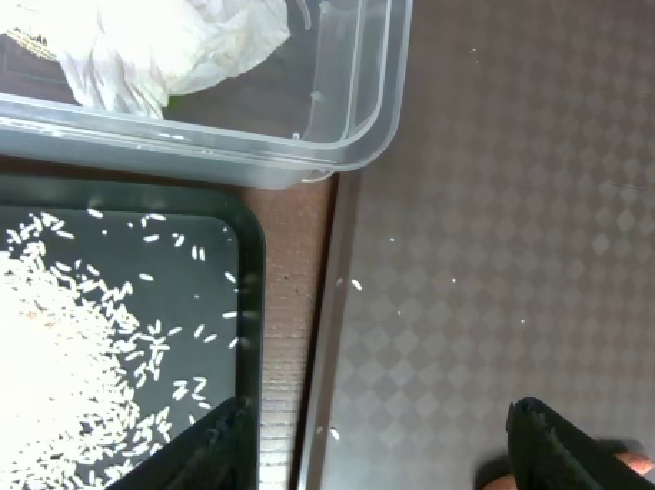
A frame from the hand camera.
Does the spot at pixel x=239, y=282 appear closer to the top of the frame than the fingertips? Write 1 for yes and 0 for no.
1

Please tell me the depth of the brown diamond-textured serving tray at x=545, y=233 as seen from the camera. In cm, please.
28.4

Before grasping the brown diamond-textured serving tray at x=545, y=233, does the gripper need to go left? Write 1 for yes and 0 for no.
0

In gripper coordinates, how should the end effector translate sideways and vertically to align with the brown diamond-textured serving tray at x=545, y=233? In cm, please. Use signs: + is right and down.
[10.2, 3.9]

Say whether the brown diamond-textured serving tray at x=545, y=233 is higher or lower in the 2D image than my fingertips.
higher

